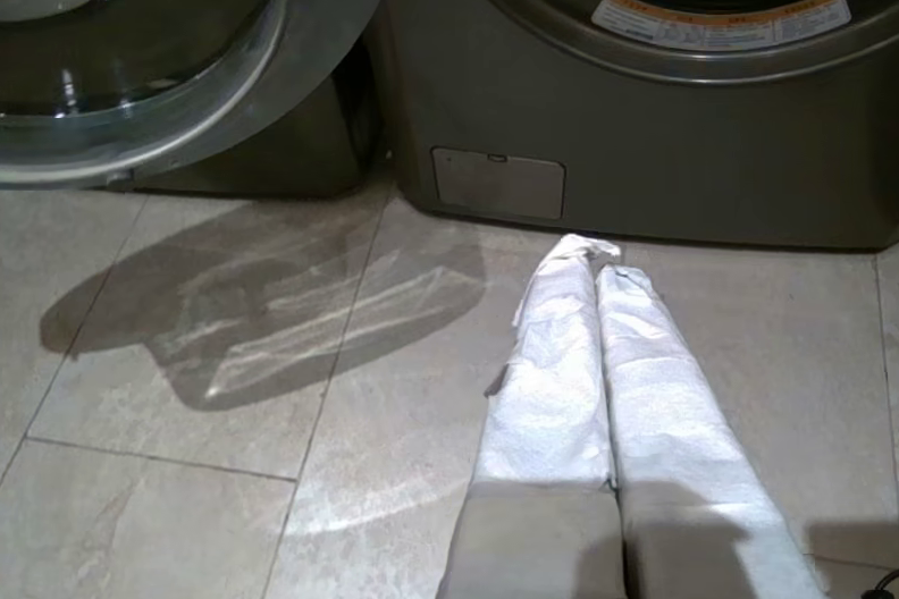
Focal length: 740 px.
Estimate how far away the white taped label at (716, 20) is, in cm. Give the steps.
Actual size: about 23.8 cm
Edges: (593, 21), (849, 20)
Apparent size = sqrt((849 - 593)^2 + (21 - 20)^2) = 256 px
Distance = focal length * actual size / apparent size = 740 * 23.8 / 256 = 68.8 cm
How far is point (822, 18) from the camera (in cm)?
68.6
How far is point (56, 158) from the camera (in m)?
0.482
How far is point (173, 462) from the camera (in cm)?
82.1
